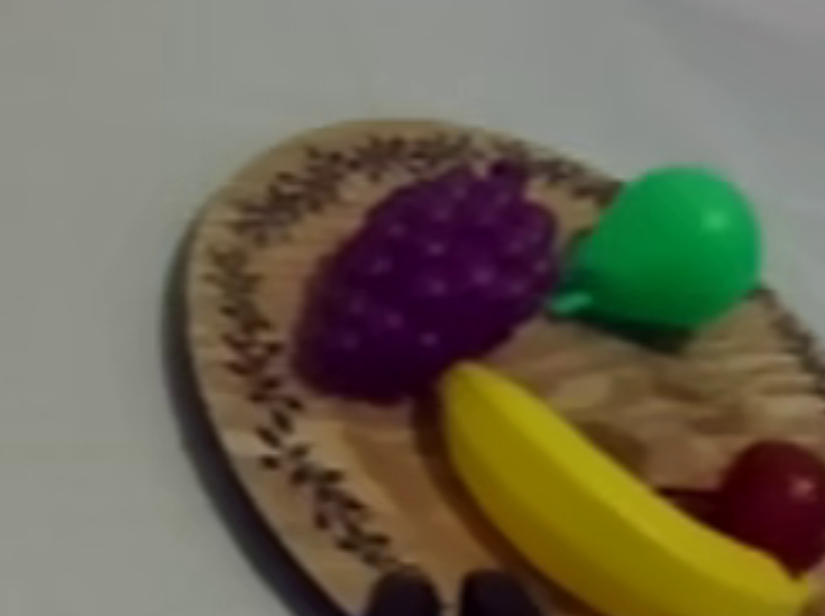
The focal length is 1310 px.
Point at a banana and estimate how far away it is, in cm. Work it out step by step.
Position in the image: (614, 543)
Endpoints: (561, 588), (635, 479)
Apparent size = sqrt((635 - 561)^2 + (588 - 479)^2) = 132 px
True size ≈ 4.1 cm
Depth = focal length * true size / apparent size = 1310 * 4.1 / 132 = 40.7 cm
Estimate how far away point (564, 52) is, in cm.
73.9
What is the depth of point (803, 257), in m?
0.699
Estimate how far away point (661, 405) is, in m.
0.514
